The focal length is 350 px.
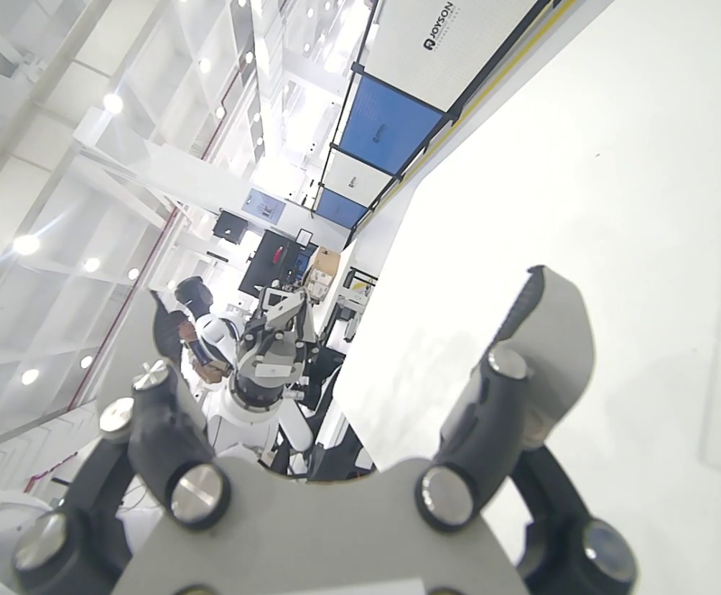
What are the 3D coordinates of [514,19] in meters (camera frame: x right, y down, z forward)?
(1.063, -1.926, 2.185)

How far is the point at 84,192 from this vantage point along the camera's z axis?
18.344 ft

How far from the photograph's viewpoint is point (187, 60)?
613.6 cm

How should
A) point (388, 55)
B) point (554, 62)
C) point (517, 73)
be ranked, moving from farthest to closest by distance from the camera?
point (388, 55) → point (517, 73) → point (554, 62)

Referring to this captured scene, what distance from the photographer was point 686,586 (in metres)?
0.147

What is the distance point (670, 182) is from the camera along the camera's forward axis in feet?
0.728

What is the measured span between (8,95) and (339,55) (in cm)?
611.2

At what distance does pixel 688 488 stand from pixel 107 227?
8.545 metres

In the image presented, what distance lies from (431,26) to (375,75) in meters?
0.657

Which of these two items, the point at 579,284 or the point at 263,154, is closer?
the point at 579,284

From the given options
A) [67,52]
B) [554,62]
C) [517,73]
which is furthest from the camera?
[67,52]

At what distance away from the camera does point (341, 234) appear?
5.978 meters

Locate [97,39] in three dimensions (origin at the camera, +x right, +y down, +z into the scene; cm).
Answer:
(-461.0, -454.7, 493.6)

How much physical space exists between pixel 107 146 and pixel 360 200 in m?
4.678

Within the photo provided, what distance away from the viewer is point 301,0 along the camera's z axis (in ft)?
21.844

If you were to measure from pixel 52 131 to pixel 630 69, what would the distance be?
7565 mm

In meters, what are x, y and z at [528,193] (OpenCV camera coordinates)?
(0.186, -0.117, 0.366)

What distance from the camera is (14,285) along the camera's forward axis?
498.5 cm

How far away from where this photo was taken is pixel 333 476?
188.7 centimetres

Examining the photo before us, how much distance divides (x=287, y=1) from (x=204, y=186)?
495.7cm

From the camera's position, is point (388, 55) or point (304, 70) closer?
point (388, 55)

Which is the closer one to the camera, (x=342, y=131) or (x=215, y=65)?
(x=342, y=131)

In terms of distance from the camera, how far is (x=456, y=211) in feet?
1.750
